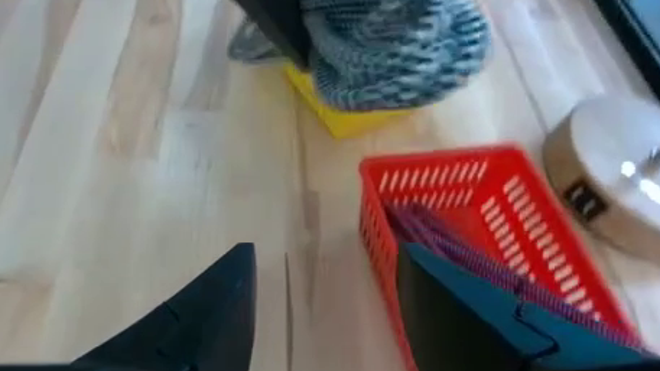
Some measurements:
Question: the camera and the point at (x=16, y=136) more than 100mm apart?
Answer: Yes

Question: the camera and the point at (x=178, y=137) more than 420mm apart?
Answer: No

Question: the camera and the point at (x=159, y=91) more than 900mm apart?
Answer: No

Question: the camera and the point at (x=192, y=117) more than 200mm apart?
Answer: Yes

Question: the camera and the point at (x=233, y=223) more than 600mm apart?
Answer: No

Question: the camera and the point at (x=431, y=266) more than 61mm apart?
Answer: Yes

